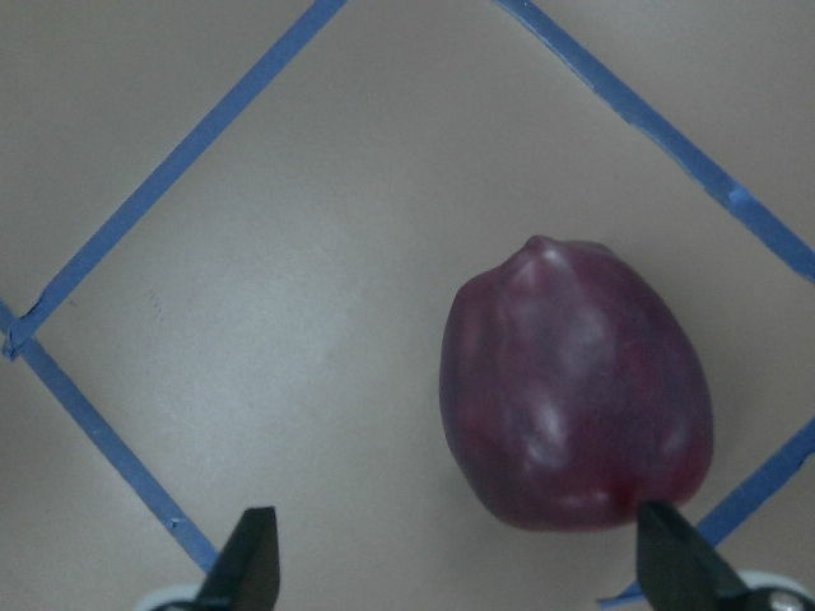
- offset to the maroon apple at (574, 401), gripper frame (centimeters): right 4, up 3, forward 1
